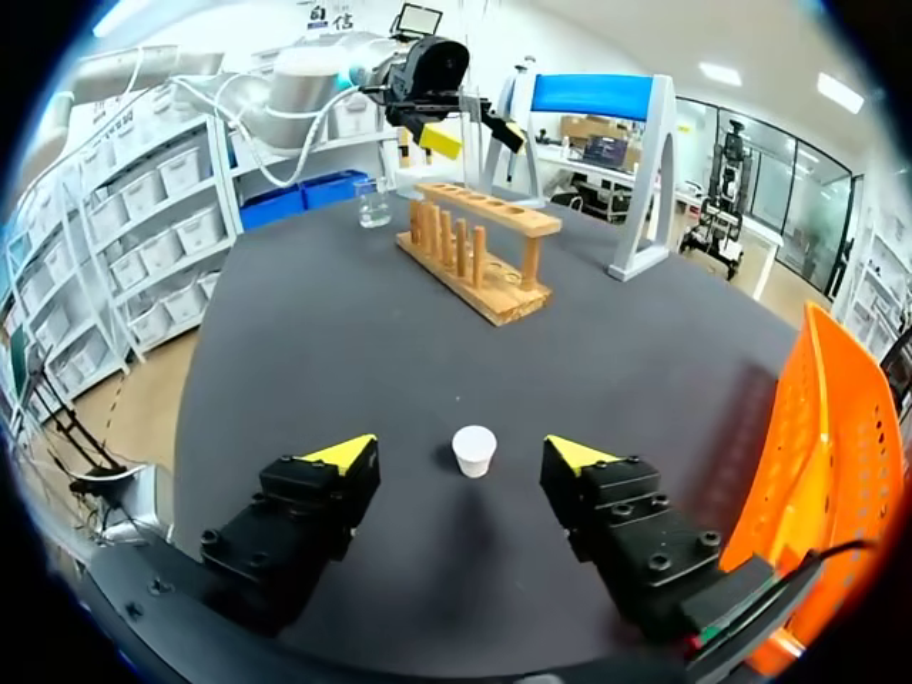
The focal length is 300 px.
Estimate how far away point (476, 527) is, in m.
0.129
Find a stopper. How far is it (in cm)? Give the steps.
Pixel: (475, 451)
Edges: (452, 451), (495, 451)
Apparent size = 495 - 452 = 43 px
Actual size ~ 2.1 cm
Distance = focal length * actual size / apparent size = 300 * 2.1 / 43 = 14.7 cm
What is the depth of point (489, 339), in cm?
24.7
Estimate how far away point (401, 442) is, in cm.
17.3
